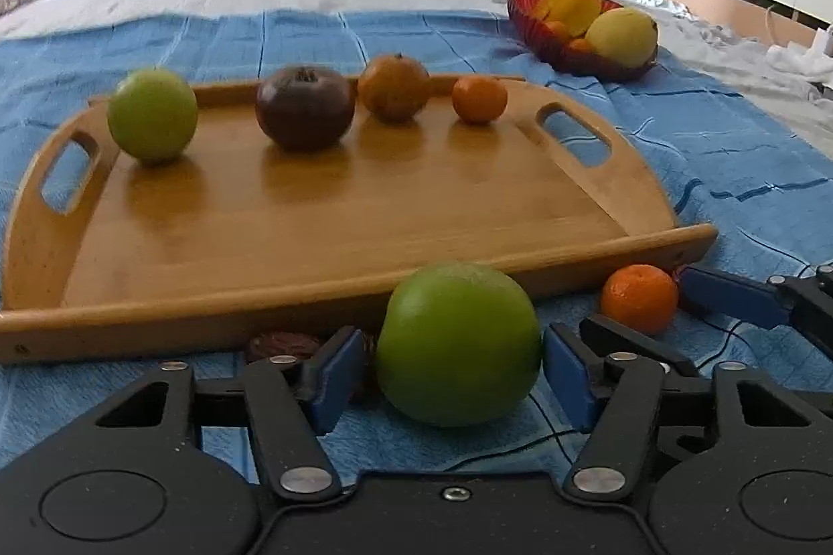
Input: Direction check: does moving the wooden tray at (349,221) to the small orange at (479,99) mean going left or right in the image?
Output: right
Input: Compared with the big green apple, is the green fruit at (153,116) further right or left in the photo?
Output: left
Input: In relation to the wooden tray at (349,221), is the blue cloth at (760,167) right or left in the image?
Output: right
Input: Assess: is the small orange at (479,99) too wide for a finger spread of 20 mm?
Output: yes
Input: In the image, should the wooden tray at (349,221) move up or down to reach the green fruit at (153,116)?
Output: up
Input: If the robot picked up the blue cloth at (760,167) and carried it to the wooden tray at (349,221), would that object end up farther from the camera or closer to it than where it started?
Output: closer
